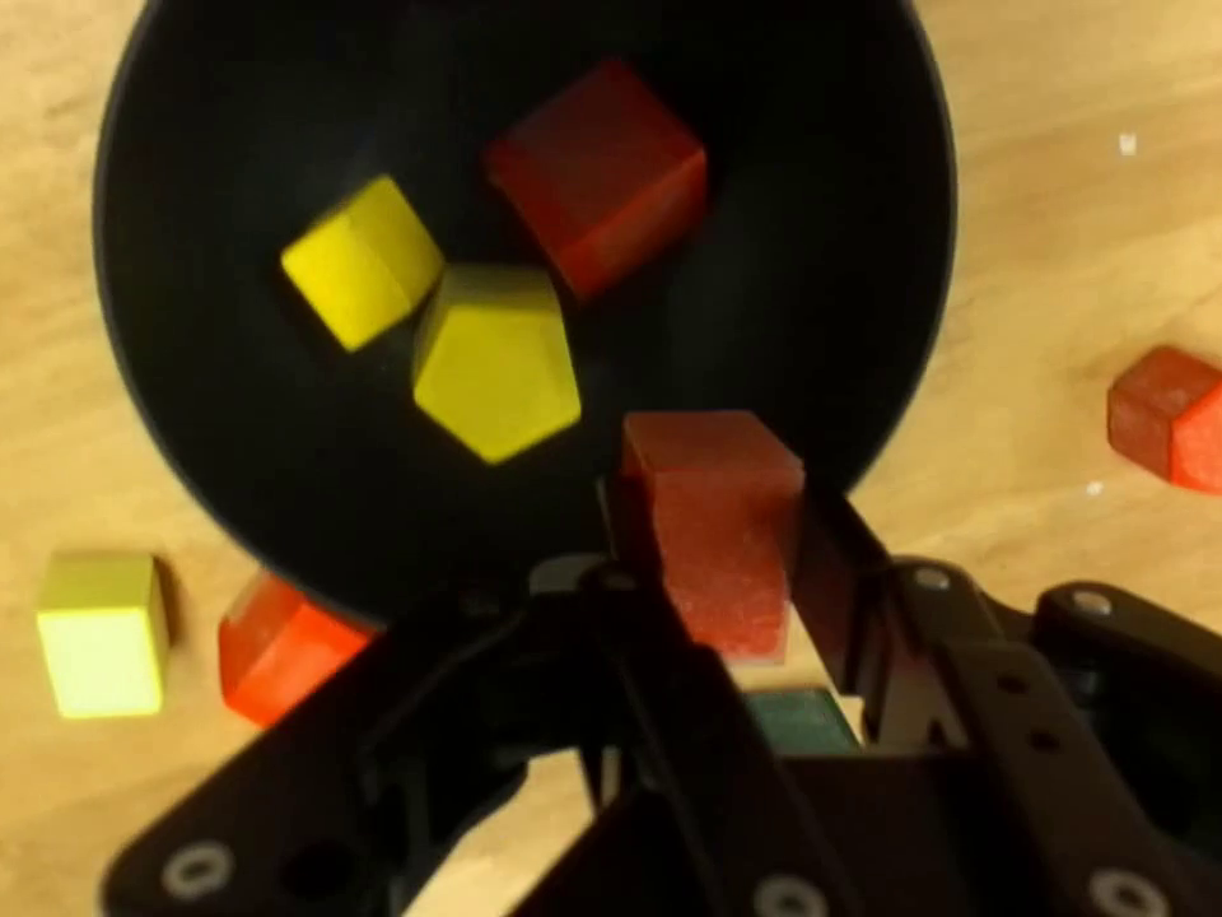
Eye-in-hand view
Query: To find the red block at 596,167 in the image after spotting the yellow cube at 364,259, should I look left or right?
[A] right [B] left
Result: [A]
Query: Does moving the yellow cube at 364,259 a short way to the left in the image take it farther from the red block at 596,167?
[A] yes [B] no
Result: [A]
